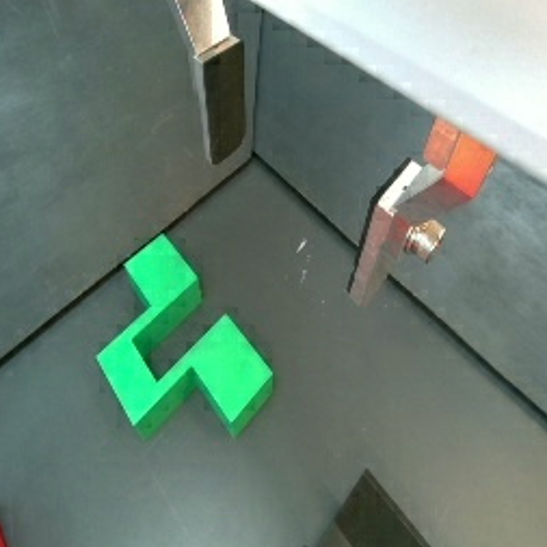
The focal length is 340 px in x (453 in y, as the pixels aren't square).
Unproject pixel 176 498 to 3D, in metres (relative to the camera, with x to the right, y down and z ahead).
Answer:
(-0.075, 0.131, 0.258)

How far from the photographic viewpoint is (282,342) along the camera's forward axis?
323 mm

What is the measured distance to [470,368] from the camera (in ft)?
1.034

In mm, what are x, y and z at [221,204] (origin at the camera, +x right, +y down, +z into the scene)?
(-62, -62, 404)

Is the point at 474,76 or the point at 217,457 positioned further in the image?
the point at 217,457

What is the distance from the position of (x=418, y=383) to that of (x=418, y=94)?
278 millimetres

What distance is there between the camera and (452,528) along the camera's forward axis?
254 mm

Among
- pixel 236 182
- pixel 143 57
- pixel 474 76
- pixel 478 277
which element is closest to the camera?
pixel 474 76

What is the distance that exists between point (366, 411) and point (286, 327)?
0.302 ft

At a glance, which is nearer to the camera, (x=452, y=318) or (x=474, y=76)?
(x=474, y=76)

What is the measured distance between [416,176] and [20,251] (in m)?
0.339

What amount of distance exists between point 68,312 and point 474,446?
0.384 m

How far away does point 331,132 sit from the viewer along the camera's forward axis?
387 mm

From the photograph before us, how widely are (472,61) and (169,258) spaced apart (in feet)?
0.982

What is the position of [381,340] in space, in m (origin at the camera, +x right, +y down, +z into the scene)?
(0.104, 0.048, 0.326)

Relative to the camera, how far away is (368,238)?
0.120 metres

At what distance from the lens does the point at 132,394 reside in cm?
26.4

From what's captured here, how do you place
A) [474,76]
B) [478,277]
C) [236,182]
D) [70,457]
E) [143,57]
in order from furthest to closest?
[236,182], [143,57], [478,277], [70,457], [474,76]

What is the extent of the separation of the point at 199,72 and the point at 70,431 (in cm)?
25.3

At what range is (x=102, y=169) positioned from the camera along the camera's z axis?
33.7 cm

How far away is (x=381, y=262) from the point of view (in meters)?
0.125

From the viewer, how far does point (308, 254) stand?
0.373 metres

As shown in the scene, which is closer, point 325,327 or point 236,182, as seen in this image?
point 325,327
